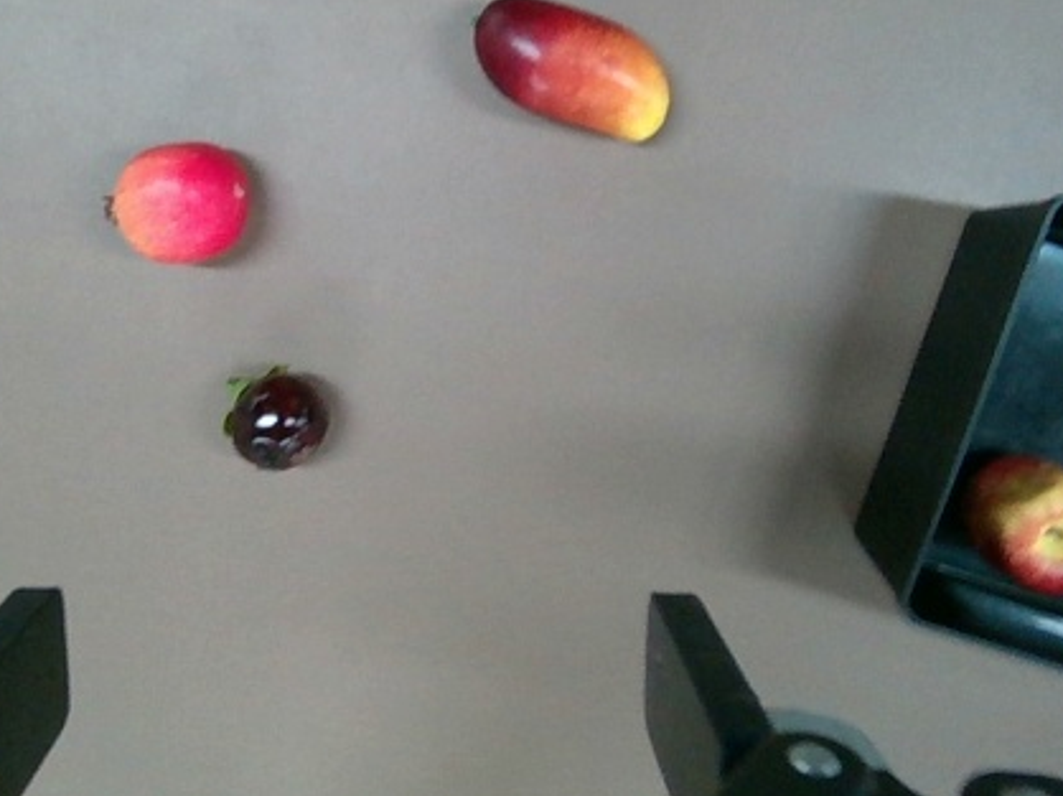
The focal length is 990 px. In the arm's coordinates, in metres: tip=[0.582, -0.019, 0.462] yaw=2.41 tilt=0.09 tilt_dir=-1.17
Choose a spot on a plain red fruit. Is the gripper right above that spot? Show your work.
Plain red fruit: at (181, 202)
Where the gripper would land: (460, 329)
Gap right in the image ≈ -0.155 m
Gap up in the image ≈ 0.083 m
Image right, in the arm's axes = (cos(yaw), sin(yaw)) = (cos(2.41), sin(2.41)) = (-0.744, 0.668)
Image up, in the arm's axes = (-sin(yaw), cos(yaw)) = (-0.668, -0.744)
Move = gap right * image right + gap up * image up = -0.155 * (-0.744, 0.668) + 0.083 * (-0.668, -0.744) = (0.060, -0.165) m
Target = tip + move = (0.582, -0.019) + (0.060, -0.165) = (0.642, -0.184) m
Length of the move = sqrt(0.060^2 + (-0.165)^2) = 0.176 m
Lined up (within 0.02 m)? 0.176 >= 0.02, so no
